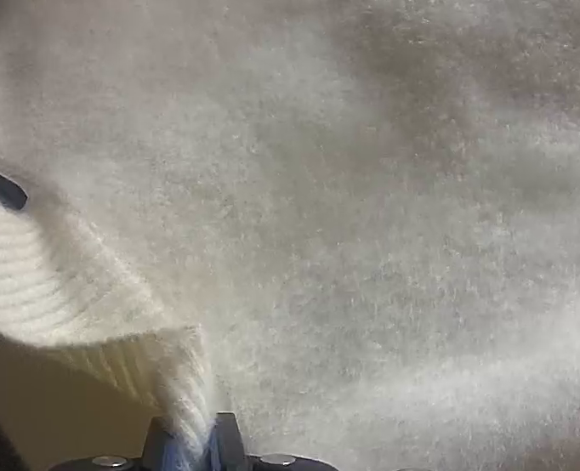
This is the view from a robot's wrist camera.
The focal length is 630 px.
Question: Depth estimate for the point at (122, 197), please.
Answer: around 21.1 centimetres

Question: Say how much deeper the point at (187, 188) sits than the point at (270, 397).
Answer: around 3.9 centimetres

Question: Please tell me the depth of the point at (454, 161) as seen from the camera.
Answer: around 19.0 centimetres

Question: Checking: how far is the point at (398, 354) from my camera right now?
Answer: around 17.0 centimetres

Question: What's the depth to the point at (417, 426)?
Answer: around 15.6 centimetres

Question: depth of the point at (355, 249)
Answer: around 18.7 centimetres

